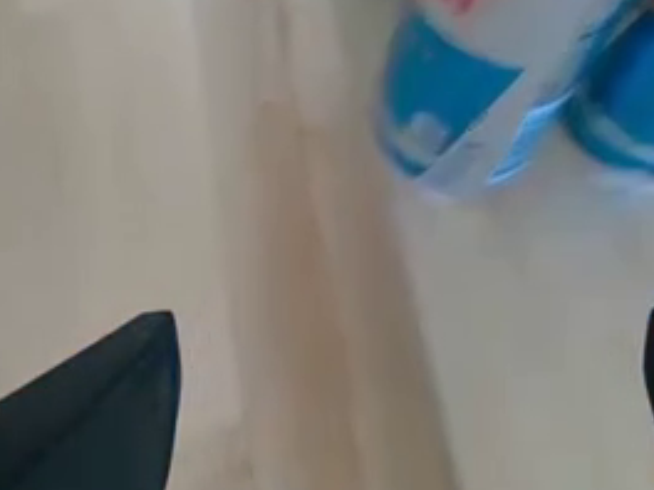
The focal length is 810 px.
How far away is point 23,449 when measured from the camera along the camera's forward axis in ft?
0.230

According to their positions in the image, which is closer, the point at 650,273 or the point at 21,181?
the point at 650,273

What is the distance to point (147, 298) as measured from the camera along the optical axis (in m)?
0.370

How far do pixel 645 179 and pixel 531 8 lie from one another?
0.334 ft

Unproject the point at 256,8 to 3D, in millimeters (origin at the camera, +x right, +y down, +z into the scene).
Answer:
(-40, -135, 455)

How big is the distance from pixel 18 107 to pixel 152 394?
34.7cm

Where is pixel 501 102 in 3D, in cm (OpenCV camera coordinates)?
(4.4, -3.6, 20.2)

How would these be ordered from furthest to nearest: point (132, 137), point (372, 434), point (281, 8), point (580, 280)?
1. point (281, 8)
2. point (132, 137)
3. point (372, 434)
4. point (580, 280)

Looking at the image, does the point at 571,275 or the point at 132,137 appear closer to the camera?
the point at 571,275

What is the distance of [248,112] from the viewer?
0.423 meters

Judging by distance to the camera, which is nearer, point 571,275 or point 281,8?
point 571,275

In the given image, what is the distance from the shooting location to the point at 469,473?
0.688 ft

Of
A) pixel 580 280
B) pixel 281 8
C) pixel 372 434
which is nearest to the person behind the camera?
pixel 580 280

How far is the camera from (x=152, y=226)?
1.267ft

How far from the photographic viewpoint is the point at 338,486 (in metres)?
0.346

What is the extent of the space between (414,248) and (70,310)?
19.0 centimetres

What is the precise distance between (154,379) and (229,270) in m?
0.286

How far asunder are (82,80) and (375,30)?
206 mm

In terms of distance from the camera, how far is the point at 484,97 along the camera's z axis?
7.96 inches

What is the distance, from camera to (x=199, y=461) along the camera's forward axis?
0.342m

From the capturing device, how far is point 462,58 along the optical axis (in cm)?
19.3

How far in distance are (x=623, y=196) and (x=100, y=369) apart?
0.205m

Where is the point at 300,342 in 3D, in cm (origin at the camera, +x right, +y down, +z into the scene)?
(-1.2, 4.5, 37.1)
